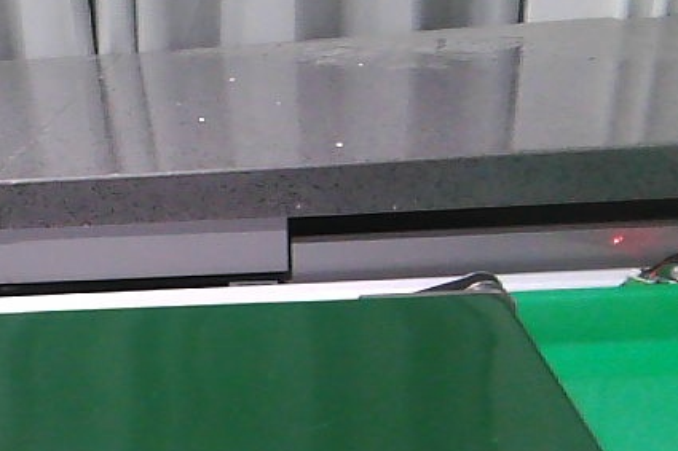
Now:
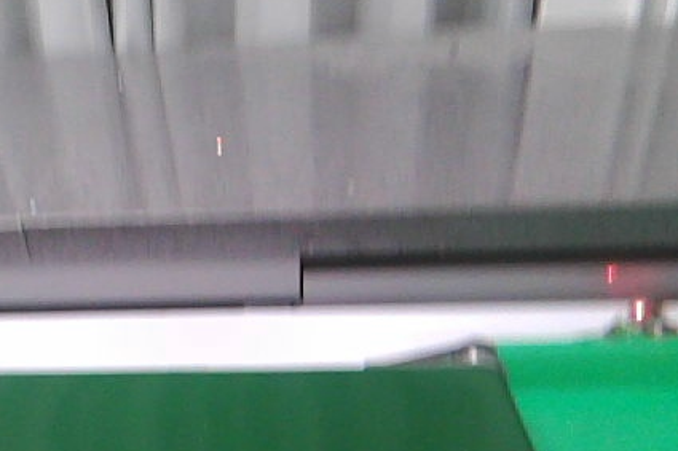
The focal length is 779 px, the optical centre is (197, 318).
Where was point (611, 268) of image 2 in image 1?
[620, 223]
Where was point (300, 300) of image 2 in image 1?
[288, 274]
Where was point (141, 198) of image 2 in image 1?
[118, 165]
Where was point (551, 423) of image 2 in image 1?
[566, 370]
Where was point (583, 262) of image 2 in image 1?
[589, 218]
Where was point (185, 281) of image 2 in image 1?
[167, 250]
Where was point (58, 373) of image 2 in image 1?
[22, 319]
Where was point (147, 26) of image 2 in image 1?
[131, 33]
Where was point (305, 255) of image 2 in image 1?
[292, 218]
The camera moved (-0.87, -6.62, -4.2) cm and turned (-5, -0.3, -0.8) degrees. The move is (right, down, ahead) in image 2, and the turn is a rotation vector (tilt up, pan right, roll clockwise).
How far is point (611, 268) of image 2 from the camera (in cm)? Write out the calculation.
Same point in image 1: (620, 223)
Lens distortion: small
Corrected for the turn = (620, 223) rotated by (5, 0.3, 0.8) degrees = (633, 159)
Parallax in y = 159 - 268 = -109 px
Pixels from centre = 159 - 318 = -159 px
Depth = (focal length · move down - pixels from centre · move ahead) / parallax = (779 · (-6.62) - (-159) · (-4.2)) / (-109) = (-5156.98 - 667.8) / (-109) = -5824.78 / (-109) = 53.4 cm
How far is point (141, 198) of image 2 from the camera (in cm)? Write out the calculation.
Same point in image 1: (118, 165)
Lens distortion: small
Corrected for the turn = (118, 165) rotated by (5, 0.3, 0.8) degrees = (123, 92)
Parallax in y = 92 - 198 = -106 px
Pixels from centre = 92 - 318 = -226 px
Depth = (focal length · move down - pixels from centre · move ahead) / parallax = (779 · (-6.62) - (-226) · (-4.2)) / (-106) = (-5156.98 - 949.2) / (-106) = -6106.18 / (-106) = 57.6 cm
